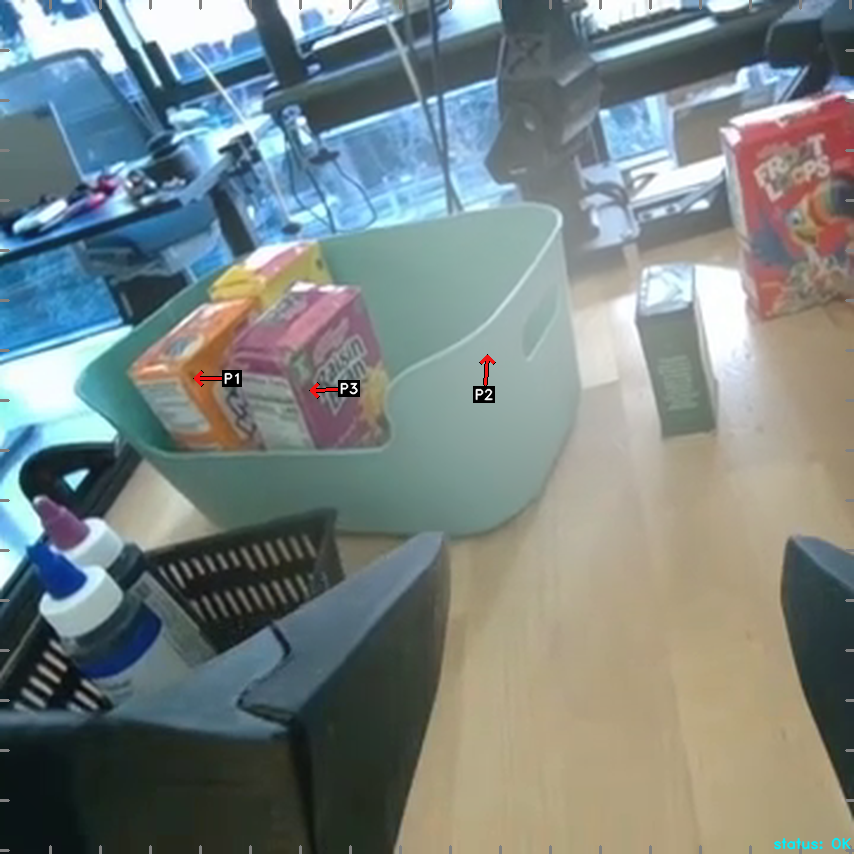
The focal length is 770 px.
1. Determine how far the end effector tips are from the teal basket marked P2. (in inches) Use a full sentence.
Measured at the fingertips, my distance to the teal basket marked P2 is 10.0 inches.
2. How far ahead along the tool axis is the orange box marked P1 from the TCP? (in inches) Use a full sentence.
Ignoring sideways offset, the orange box marked P1 is ahead of the fingertips along the gripper's axis by 11.9 inches.
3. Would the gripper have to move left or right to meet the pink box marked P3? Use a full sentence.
Relative to my fingers, the pink box marked P3 is on my left.
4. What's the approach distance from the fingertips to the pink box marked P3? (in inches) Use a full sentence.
The remaining forward travel before the fingers are even with the pink box marked P3 is 11.5 inches.
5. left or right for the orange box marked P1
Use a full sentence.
The lateral correction needed for the orange box marked P1 is to the left.
